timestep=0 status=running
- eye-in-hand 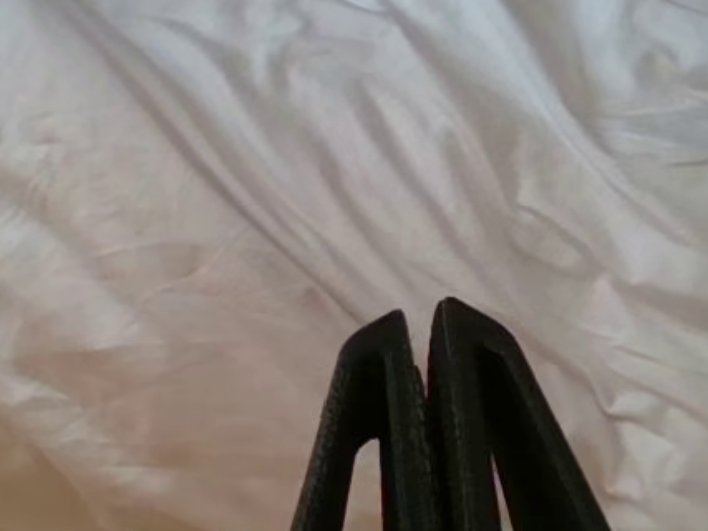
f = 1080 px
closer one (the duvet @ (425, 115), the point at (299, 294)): The point at (299, 294).
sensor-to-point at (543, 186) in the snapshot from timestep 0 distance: 0.431 m.
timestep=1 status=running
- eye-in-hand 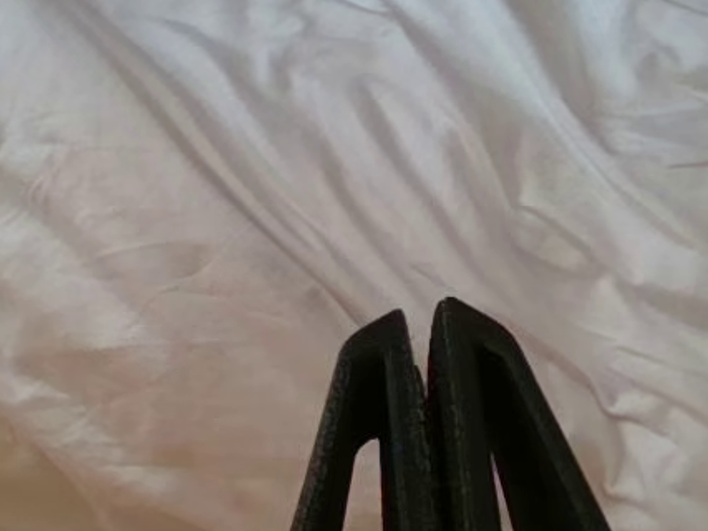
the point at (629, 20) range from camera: 0.506 m.
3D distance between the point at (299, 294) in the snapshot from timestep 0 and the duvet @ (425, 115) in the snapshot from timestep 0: 0.107 m.
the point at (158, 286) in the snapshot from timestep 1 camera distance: 0.390 m.
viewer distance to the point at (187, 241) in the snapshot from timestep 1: 0.391 m.
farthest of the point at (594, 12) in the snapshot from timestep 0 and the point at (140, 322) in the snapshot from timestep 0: The point at (594, 12) in the snapshot from timestep 0.
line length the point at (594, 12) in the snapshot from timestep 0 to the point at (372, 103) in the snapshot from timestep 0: 0.125 m.
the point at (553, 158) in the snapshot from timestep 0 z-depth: 0.439 m.
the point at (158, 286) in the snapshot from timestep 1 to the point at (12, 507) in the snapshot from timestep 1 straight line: 0.125 m.
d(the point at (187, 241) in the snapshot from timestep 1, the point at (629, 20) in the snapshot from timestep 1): 0.237 m.
